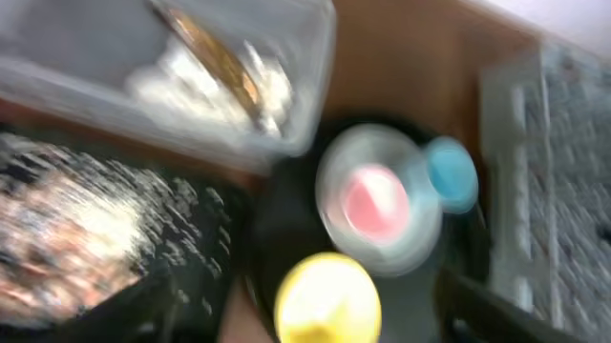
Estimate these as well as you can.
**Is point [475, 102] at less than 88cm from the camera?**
yes

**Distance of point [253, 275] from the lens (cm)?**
approx. 35.9cm

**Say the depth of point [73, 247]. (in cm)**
approx. 30.5cm

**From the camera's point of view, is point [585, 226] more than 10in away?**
yes

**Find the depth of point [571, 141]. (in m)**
approx. 0.560m

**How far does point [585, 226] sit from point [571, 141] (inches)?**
approx. 6.0in

